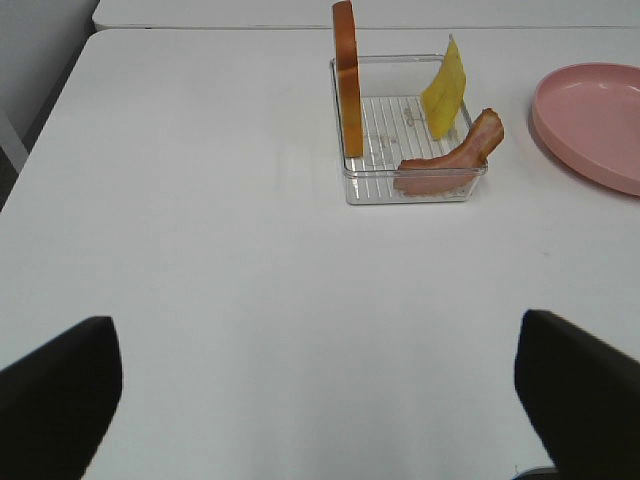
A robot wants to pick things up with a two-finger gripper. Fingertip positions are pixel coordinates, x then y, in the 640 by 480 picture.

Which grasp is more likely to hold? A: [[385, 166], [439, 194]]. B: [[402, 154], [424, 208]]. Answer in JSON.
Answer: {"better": "B", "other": "finger_hits_object"}

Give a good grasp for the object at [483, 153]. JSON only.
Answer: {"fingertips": [[405, 158], [418, 203]]}

